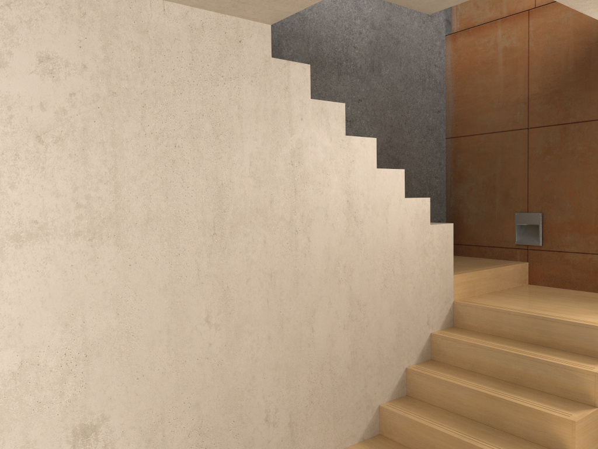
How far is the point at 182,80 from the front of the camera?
232 cm

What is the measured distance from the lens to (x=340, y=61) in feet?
13.0

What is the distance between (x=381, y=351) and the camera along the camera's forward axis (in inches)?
125

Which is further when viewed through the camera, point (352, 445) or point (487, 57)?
point (487, 57)

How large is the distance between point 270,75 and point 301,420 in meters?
1.82

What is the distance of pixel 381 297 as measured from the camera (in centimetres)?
315

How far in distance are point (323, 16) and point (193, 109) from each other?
1.92 meters

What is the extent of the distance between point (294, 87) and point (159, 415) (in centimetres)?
172

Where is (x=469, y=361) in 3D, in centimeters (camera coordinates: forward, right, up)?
(323, 106, -85)

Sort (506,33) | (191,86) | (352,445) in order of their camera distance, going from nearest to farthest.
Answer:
(191,86)
(352,445)
(506,33)

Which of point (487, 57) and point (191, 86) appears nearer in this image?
point (191, 86)

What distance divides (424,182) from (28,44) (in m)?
3.42

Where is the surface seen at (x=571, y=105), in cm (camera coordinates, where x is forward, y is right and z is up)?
(388, 204, 89)

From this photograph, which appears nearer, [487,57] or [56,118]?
[56,118]

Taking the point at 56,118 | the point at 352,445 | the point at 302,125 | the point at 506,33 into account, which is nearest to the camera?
the point at 56,118

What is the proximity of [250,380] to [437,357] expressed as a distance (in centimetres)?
143

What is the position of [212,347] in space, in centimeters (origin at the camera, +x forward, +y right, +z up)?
(245, -41, -58)

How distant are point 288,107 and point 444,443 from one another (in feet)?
6.47

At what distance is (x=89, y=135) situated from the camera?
2.08 meters

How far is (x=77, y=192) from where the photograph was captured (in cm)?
206

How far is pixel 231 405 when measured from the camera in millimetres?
2524

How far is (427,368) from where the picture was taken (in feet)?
10.8

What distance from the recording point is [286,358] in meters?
2.72
